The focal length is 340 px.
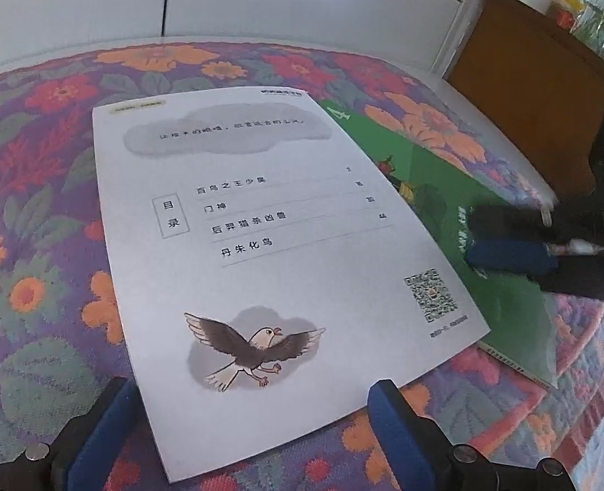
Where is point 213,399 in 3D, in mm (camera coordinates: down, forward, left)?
(53, 105, 30)

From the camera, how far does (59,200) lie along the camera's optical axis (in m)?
0.138

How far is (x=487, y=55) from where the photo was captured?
488 millimetres

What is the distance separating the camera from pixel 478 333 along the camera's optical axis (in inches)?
6.38

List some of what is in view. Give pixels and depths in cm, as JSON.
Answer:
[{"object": "white book", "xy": [271, 264], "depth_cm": 14.7}]

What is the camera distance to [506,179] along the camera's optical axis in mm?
318

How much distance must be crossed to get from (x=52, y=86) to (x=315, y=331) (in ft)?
0.895

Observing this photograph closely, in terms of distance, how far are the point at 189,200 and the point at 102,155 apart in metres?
0.064

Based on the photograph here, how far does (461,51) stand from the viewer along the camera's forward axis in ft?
1.752

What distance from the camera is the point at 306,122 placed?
23.2cm

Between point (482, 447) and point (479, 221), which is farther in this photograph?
point (479, 221)

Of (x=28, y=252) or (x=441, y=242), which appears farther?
(x=441, y=242)

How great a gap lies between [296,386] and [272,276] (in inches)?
1.88

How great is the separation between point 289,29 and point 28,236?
1.445ft

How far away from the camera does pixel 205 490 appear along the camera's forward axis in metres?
0.085

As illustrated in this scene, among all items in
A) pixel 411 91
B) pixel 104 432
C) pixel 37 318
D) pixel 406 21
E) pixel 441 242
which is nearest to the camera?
pixel 104 432

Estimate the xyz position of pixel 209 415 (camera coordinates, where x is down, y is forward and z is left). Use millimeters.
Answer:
(57, 102, 30)

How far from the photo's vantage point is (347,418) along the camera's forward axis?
116 millimetres
